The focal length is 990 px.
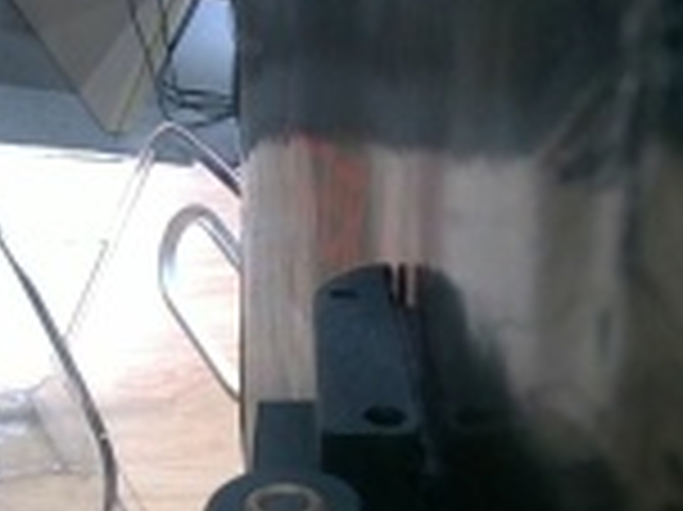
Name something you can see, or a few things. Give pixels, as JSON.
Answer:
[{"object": "glossy cover", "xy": [621, 273]}]

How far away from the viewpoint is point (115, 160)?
624mm

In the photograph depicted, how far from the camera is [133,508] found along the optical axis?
0.39 meters

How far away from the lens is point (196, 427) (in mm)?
450

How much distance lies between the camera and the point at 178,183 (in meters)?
0.34

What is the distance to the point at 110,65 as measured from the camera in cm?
196.2

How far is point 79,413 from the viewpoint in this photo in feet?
0.79

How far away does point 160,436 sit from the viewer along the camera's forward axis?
434mm

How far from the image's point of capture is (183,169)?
0.34 metres
